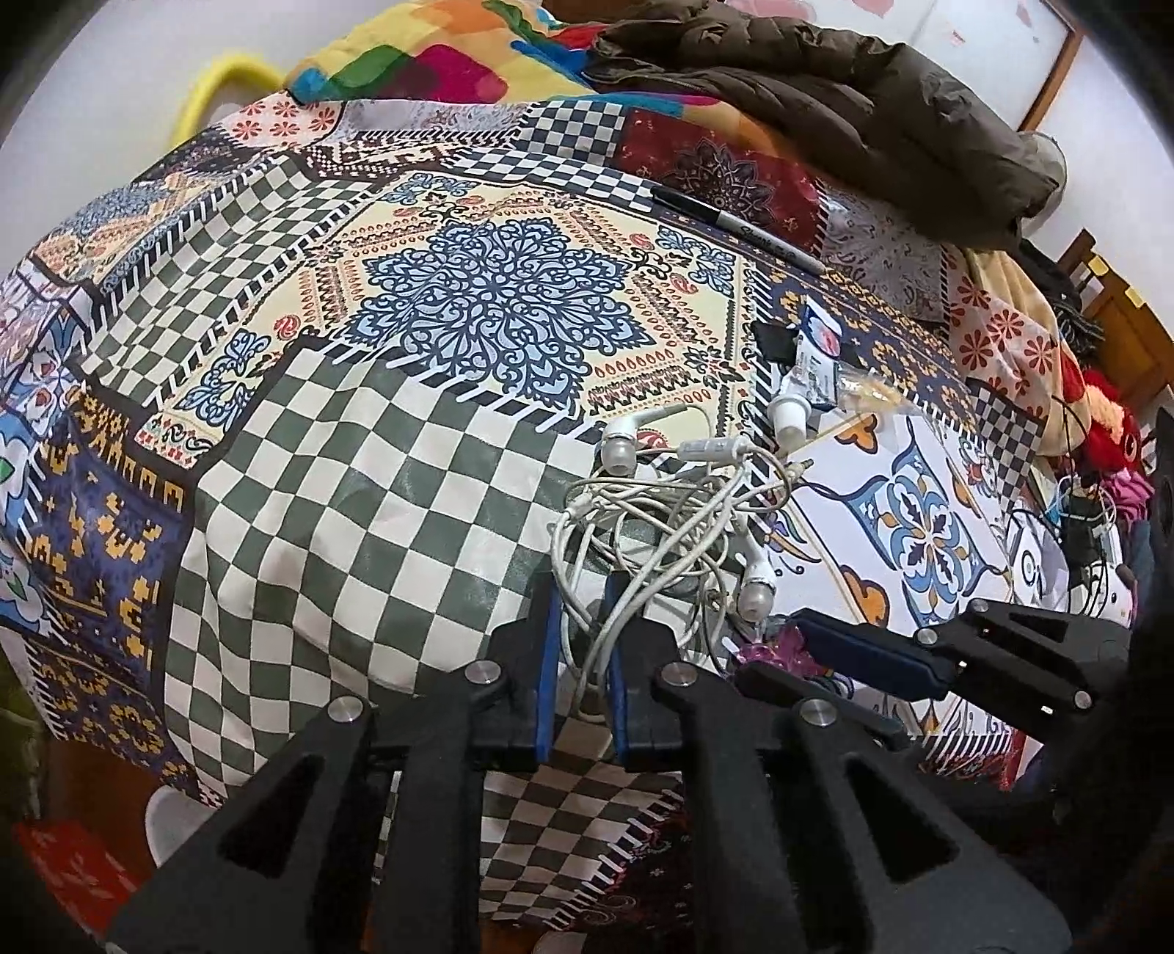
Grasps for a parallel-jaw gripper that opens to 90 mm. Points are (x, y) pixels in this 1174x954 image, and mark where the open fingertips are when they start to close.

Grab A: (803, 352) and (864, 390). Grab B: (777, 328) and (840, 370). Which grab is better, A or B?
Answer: B

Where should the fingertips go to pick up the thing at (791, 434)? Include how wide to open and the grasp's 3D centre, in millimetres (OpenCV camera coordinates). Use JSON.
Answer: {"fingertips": [[762, 352], [845, 406]], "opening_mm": 51, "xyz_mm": [106, -46, 198]}

